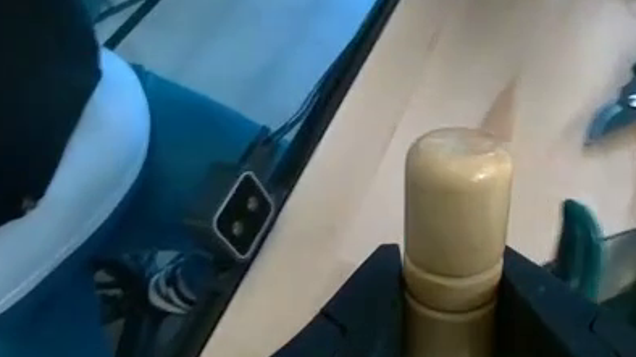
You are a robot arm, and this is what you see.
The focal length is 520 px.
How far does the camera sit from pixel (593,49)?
I'd say 38 centimeters.
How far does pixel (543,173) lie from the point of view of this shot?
Close to 33 centimeters.
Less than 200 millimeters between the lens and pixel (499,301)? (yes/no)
Yes.
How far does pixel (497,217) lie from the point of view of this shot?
Estimated at 8 centimeters.
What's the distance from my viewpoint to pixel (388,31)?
Pixel (388,31) sits about 45 centimeters away.
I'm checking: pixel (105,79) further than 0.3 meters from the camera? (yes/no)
Yes.
